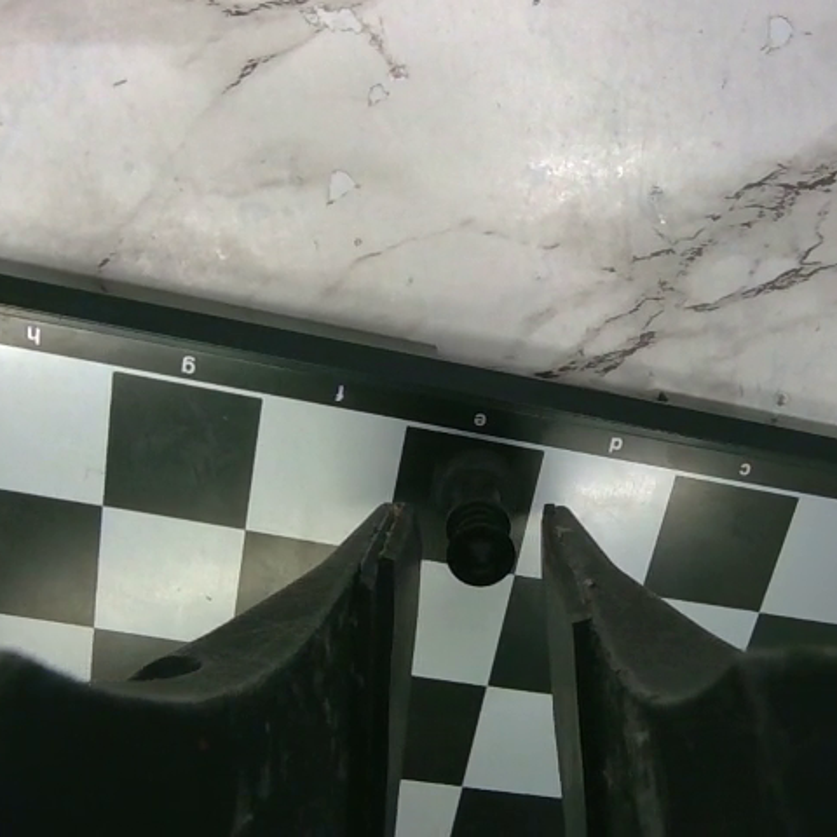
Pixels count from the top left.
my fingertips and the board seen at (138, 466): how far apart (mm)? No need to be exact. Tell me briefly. That's about 78 mm.
